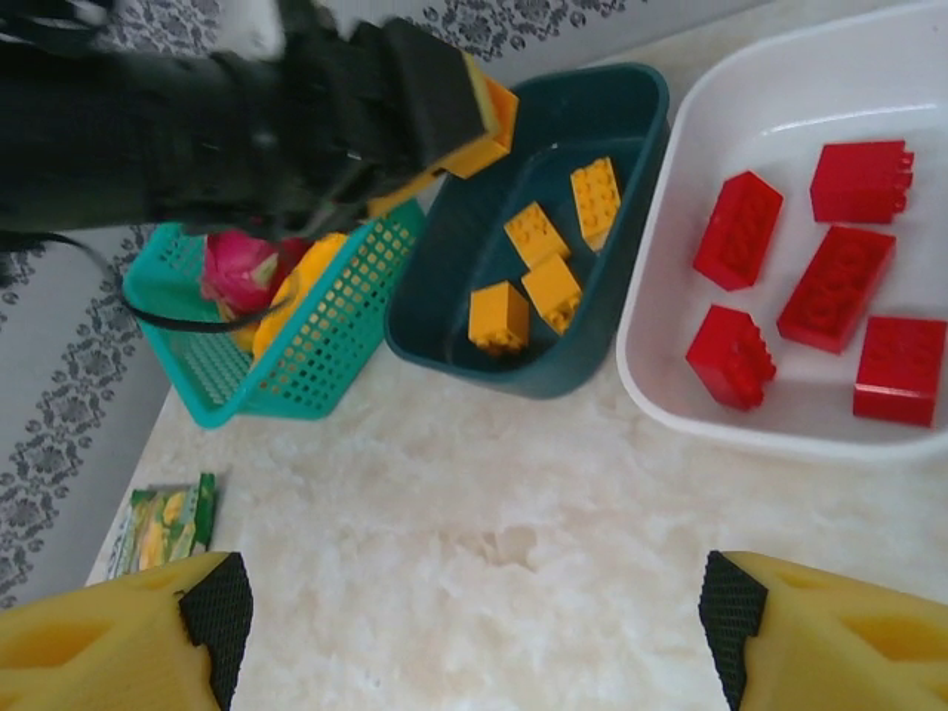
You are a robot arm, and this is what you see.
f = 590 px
<question>How much jaw opening does the red lego at <827, 304> require? Roughly is fine. Say it as you would aloud.</question>
<answer>Three centimetres</answer>
<question>Tell me how far it is between the orange lego at <531, 230> and the red lego at <827, 304>. Roughly is fine. Say it as you would aloud.</question>
<answer>Twenty-one centimetres</answer>
<question>What is the real-world size of the red lego at <827, 304> at its longest? Roughly is fine. Say it as you would aloud.</question>
<answer>Seven centimetres</answer>
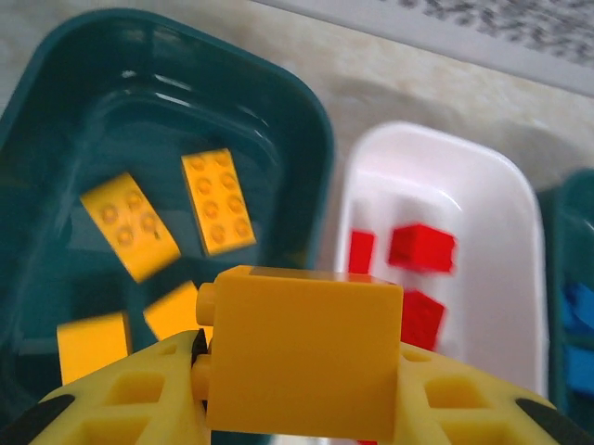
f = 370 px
<question>How much jaw opening does the yellow brick at <118, 208> require? Roughly is fine. Say it as you would aloud.</question>
<answer>Three centimetres</answer>
<question>What is the real-world size of the yellow brick at <118, 208> at its longest? Roughly is fine. Say it as you would aloud.</question>
<answer>Six centimetres</answer>
